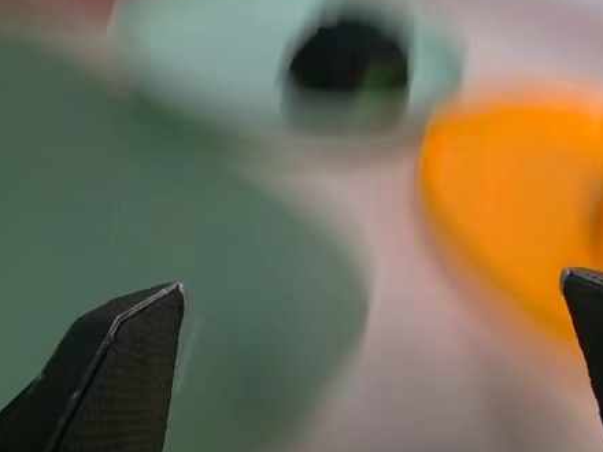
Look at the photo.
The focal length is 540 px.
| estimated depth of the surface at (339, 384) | 17 centimetres |
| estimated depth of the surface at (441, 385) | 17 centimetres |
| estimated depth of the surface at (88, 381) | 6 centimetres |
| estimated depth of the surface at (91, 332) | 7 centimetres |
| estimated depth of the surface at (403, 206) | 25 centimetres |
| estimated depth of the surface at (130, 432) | 7 centimetres |
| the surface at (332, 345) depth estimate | 18 centimetres |
